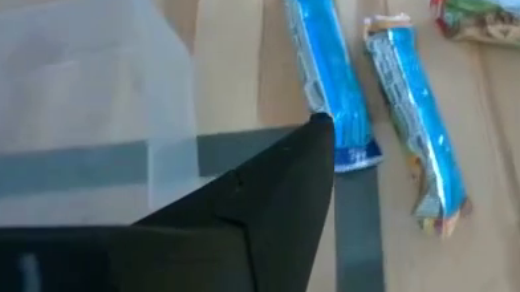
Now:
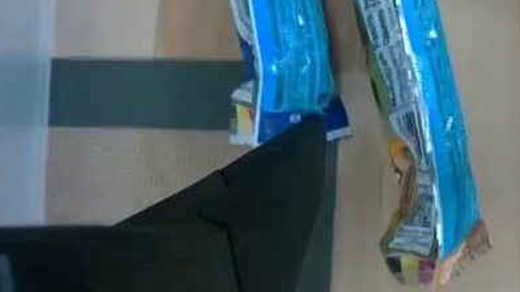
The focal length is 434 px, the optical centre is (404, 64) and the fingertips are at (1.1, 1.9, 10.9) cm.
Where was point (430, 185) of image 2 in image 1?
[434, 174]
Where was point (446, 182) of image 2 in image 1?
[443, 173]
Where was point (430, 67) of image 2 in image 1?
[426, 110]
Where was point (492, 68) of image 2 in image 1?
[463, 109]
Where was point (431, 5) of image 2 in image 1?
[423, 77]
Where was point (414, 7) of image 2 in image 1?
[413, 79]
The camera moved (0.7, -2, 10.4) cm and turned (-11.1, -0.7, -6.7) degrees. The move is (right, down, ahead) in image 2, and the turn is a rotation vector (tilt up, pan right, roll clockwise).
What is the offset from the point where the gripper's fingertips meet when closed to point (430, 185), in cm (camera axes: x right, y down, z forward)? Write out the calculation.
Match in image 1: (434, 174)
Lens distortion: small
With the camera's turn undone = (434, 174) rotated by (11.1, 0.7, 6.7) degrees = (431, 91)
Shift in y = 91 - 185 = -94 px
Pixels from centre = 91 - 64 = 27 px
Depth = (focal length · move down - pixels from centre · move ahead) / shift = (434 · (-2) - 27 · 10.4) / (-94) = (-868 - 280.8) / (-94) = -1148.8 / (-94) = 12.2 cm
Right of the camera = (x - centre x) · depth / focal length = (430 - 404) · 12.2 / 434 = 0.7 cm
Down from the camera = (y - centre y) · depth / focal length = (185 - 64) · 12.2 / 434 = 3.4 cm
From the fingertips = (right, down, depth) - fingertips = (0.7, 3.4, 12.2) - (1.1, 1.9, 10.9) = (-0.4, 1.5, 1.3) cm
Is that point where the fingertips would close? no
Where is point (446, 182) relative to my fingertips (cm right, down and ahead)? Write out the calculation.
Match in image 1: (443, 173)
Lens distortion: small
With the camera's turn undone = (443, 173) rotated by (11.1, 0.7, 6.7) degrees = (439, 91)
Shift in y = 91 - 182 = -91 px
Pixels from centre = 91 - 64 = 27 px
Depth = (focal length · move down - pixels from centre · move ahead) / shift = (434 · (-2) - 27 · 10.4) / (-91) = (-868 - 280.8) / (-91) = -1148.8 / (-91) = 12.6 cm
Right of the camera = (x - centre x) · depth / focal length = (446 - 404) · 12.6 / 434 = 1.2 cm
Down from the camera = (y - centre y) · depth / focal length = (182 - 64) · 12.6 / 434 = 3.4 cm
From the fingertips = (right, down, depth) - fingertips = (1.2, 3.4, 12.6) - (1.1, 1.9, 10.9) = (0.1, 1.5, 1.7) cm
Is that point where the fingertips would close? no
